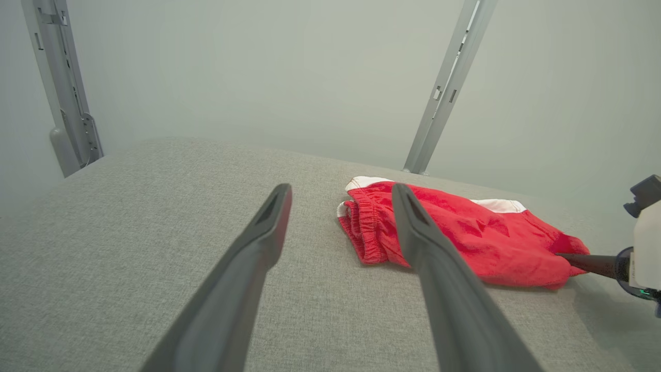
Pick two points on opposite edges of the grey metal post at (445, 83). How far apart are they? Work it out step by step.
Physical size ~ 7.1 cm
Opposite edges: (436, 80), (460, 89)
Size in pixels = sqrt((460 - 436)**2 + (89 - 80)**2) = 26 px
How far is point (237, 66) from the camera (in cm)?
65.7
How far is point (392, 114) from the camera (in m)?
0.718
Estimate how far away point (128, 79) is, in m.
0.671
